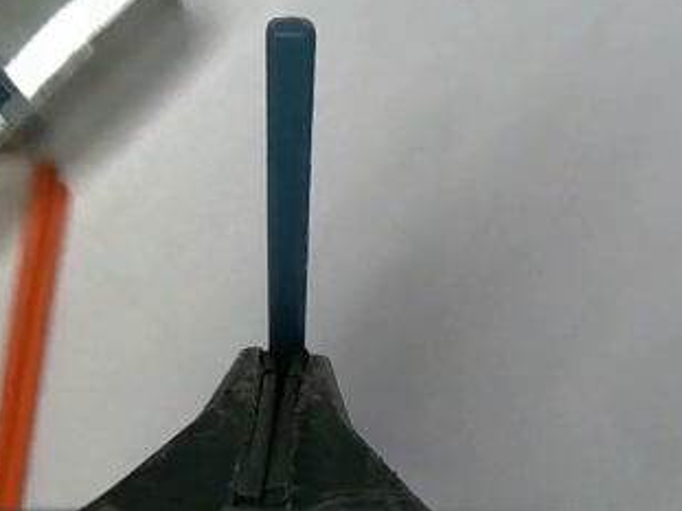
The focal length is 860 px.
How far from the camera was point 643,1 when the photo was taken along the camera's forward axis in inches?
11.13

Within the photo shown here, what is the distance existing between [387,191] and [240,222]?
4.8 cm

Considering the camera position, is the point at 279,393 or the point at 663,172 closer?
the point at 279,393

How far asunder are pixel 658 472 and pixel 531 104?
0.14 meters

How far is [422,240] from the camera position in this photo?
11.14 inches

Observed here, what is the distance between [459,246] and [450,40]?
66 mm

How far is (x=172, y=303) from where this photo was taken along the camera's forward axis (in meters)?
0.28

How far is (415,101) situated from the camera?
10.93 inches

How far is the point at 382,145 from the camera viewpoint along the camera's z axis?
27.8 centimetres

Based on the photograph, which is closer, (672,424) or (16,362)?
(16,362)

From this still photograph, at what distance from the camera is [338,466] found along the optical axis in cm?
9.3

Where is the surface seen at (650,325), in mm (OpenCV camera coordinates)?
(106, 24, 296)

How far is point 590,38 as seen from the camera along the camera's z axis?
0.28 m

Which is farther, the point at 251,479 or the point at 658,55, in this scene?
the point at 658,55

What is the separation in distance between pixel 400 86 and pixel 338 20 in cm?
2.8

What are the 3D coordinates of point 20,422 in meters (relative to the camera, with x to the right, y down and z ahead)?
(-0.103, 0.054, 0.273)

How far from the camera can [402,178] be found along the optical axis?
28.0 centimetres

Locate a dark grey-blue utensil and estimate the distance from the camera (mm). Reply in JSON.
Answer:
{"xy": [288, 185], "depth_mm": 126}
